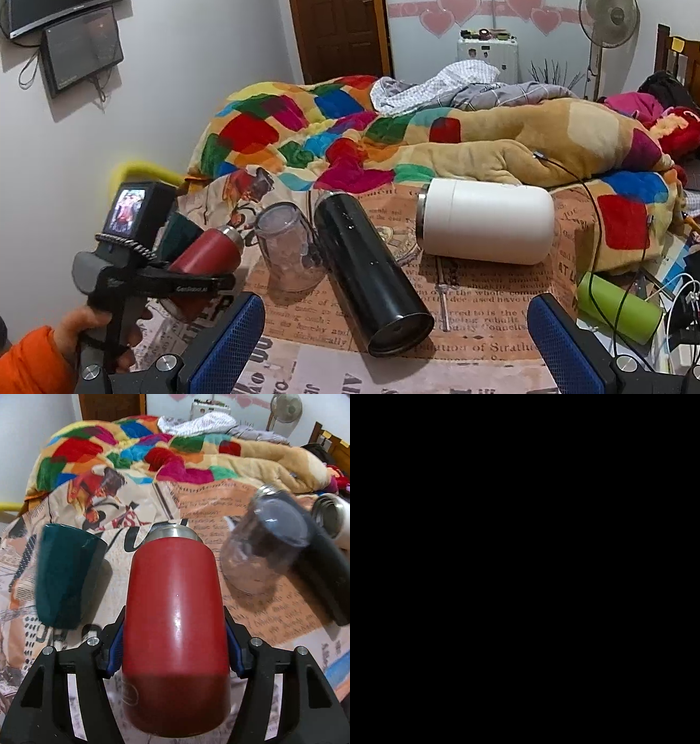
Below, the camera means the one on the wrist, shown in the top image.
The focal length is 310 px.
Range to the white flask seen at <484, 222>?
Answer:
~0.292 m
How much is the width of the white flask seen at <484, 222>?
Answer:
~0.080 m
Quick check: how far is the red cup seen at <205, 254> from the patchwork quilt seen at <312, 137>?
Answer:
~0.650 m
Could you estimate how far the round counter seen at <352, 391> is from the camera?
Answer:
~0.243 m
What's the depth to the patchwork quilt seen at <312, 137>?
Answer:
~0.895 m
